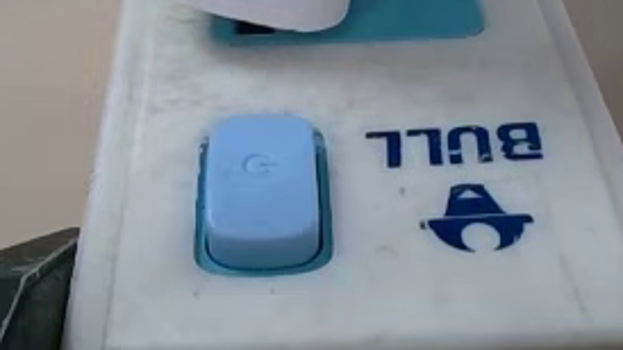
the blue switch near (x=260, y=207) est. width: 1.1cm.
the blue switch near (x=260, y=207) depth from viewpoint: 8.3cm.
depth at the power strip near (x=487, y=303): 7.9cm.
